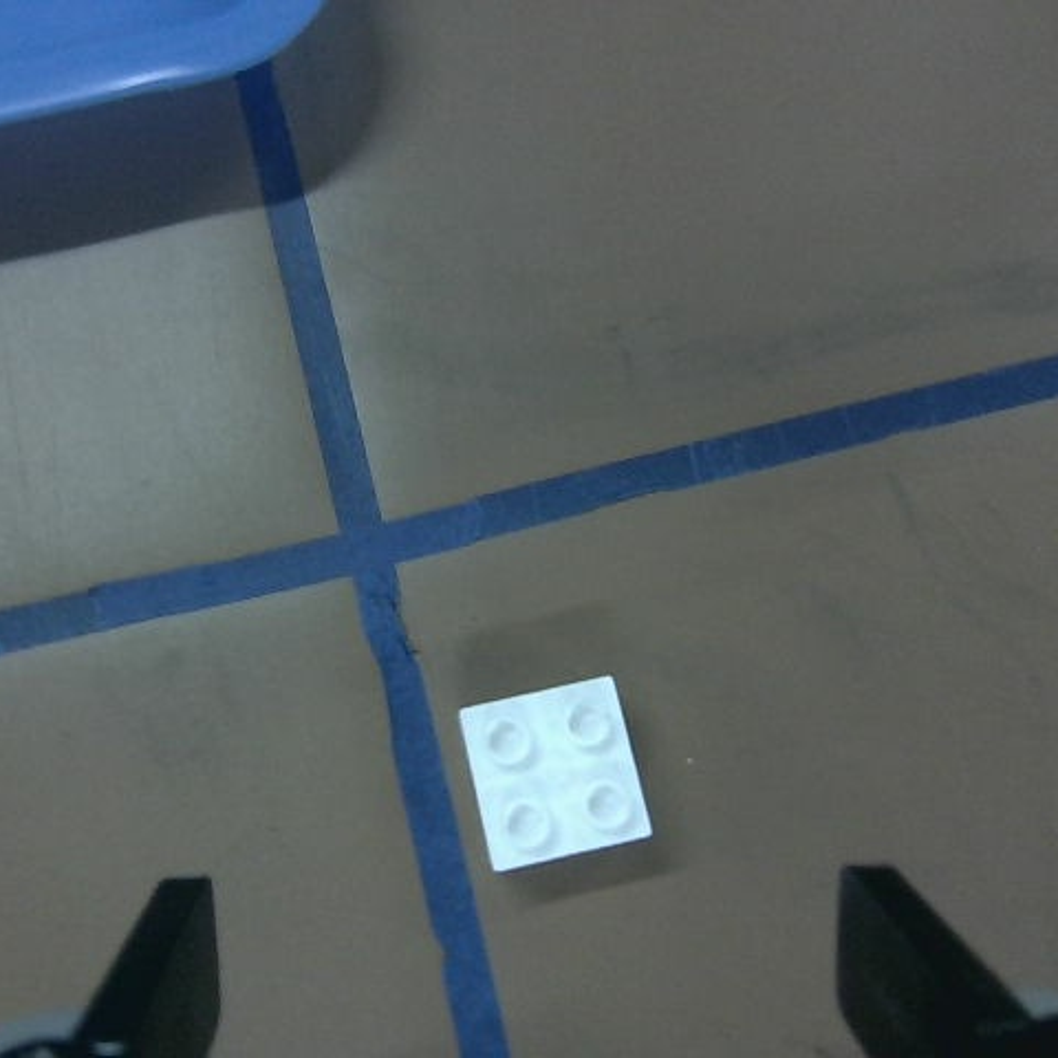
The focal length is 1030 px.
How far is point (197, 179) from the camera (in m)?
0.250
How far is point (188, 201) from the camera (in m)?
0.249
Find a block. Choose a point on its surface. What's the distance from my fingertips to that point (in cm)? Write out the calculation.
Where the fingertips would meet: pixel (520, 898), depth ≈ 16.0 cm
Block: pixel (556, 781), depth ≈ 20.3 cm
Ahead = object depth - fingertip depth = 20.3 - 16.0 = 4.3 cm
Right of the fingertips ≈ 1.0 cm
Down from the fingertips ≈ -0.8 cm
Total distance = √(ahead² + right² + down²) = √(4.3² + 1.0² + (-0.8)²) = 4.5 cm
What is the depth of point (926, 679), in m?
0.223
